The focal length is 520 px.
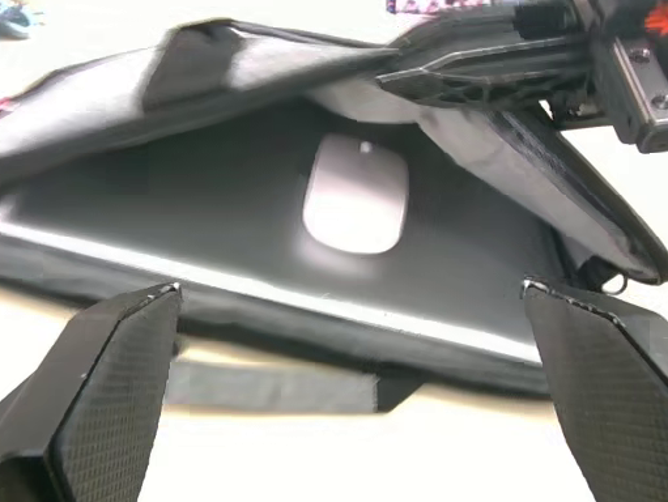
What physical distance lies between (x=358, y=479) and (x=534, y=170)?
0.520ft

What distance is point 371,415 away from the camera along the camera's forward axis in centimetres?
23.2

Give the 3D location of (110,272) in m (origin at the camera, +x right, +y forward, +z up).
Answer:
(-0.104, 0.234, -0.010)

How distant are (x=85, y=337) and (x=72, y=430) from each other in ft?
0.05

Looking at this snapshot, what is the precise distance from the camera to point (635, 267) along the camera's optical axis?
0.876 ft

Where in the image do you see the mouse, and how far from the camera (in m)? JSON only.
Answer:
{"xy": [354, 196], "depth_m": 0.305}

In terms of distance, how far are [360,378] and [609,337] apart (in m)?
0.17

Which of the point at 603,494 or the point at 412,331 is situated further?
the point at 412,331

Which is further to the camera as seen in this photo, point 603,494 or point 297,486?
point 297,486

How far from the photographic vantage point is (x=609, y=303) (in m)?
0.09

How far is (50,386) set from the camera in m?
0.06

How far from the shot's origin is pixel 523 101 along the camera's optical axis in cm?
22.3

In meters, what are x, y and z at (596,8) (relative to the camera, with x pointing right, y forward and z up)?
(0.101, 0.199, 0.093)

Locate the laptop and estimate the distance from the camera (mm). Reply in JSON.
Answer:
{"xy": [290, 298], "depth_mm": 250}

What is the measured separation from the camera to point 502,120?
9.06 inches

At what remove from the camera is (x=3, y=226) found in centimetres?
24.1

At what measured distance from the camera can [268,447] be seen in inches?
8.30

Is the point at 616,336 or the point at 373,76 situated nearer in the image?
the point at 616,336

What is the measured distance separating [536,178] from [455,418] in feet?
0.39
